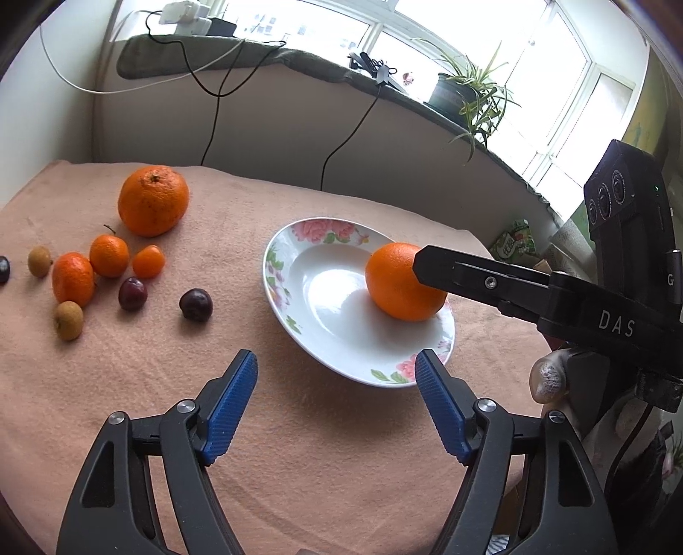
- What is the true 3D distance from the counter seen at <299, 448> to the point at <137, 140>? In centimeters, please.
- 53.7 centimeters
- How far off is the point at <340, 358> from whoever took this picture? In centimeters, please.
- 17.1 centimeters
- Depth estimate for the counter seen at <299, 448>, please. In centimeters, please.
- 13.5 centimeters
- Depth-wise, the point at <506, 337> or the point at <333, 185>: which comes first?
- the point at <506, 337>
